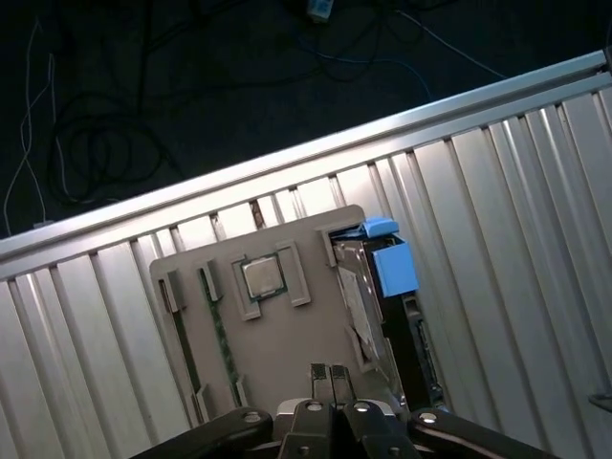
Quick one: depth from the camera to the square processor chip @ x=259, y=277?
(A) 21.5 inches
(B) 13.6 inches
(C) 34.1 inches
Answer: (B) 13.6 inches
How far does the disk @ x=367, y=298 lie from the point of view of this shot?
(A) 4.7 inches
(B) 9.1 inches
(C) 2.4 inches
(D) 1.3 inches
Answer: (B) 9.1 inches
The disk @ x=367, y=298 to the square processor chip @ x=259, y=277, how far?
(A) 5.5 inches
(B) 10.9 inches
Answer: (A) 5.5 inches
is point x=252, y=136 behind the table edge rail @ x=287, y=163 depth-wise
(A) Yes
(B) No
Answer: (A) Yes
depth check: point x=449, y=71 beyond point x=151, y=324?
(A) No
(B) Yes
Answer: (B) Yes
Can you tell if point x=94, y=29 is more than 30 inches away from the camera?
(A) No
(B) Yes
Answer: (B) Yes
